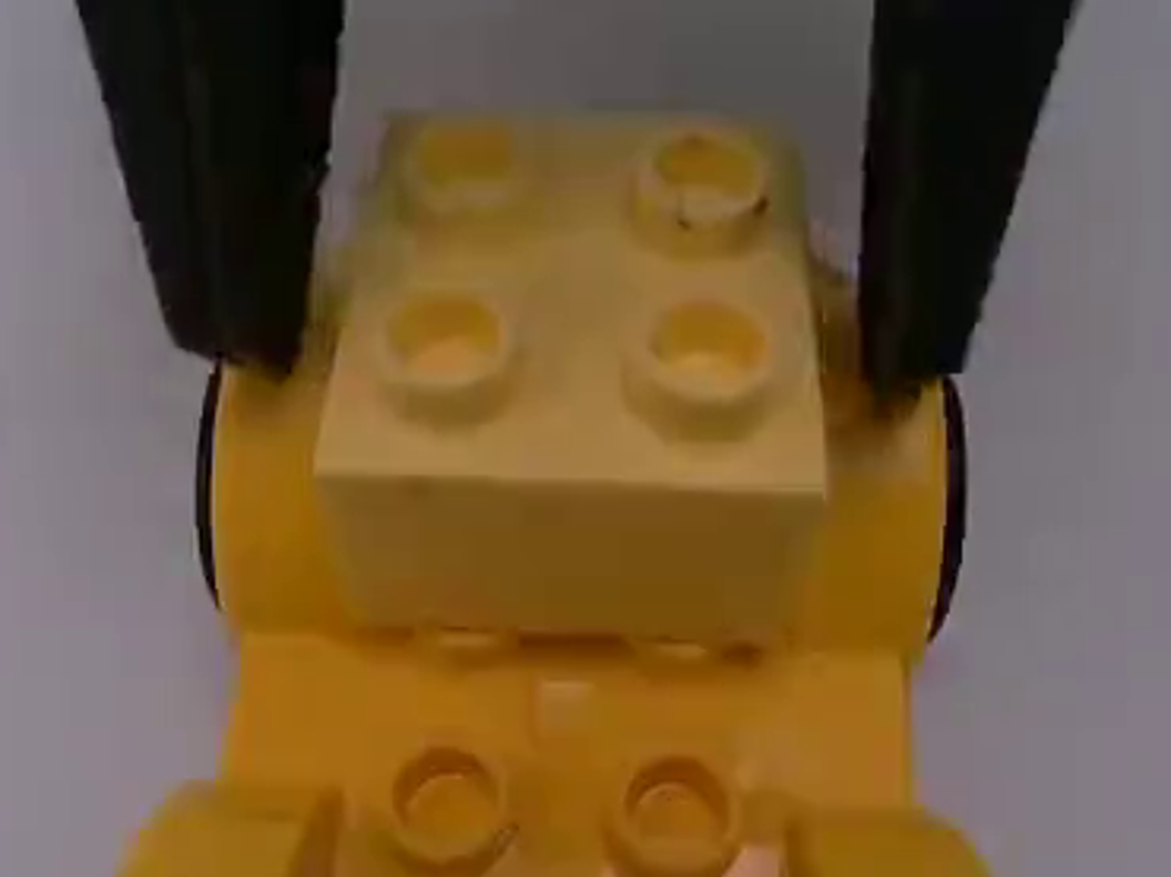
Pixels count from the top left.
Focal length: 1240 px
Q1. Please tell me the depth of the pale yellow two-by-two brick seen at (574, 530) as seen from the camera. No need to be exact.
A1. 8 cm

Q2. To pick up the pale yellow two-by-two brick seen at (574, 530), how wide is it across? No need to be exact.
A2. 3 cm

